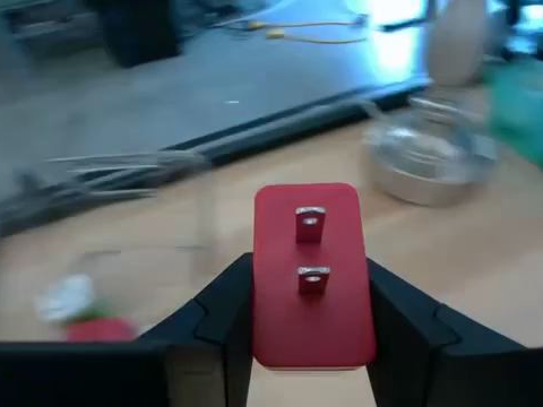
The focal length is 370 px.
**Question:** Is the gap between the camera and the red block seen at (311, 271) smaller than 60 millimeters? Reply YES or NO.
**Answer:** NO

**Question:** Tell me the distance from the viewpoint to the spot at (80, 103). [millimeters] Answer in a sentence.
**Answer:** The z-distance from the camera to the spot at (80, 103) is 2277 millimeters.

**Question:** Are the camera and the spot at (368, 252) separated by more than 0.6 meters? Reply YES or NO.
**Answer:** NO

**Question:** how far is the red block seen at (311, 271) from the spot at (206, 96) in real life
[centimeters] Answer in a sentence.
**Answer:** Taking depth into account, the spot at (206, 96) and the red block seen at (311, 271) are 227.3 centimeters apart.

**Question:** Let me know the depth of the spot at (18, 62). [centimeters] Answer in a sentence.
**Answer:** The z-distance from the camera to the spot at (18, 62) is 278.7 centimeters.

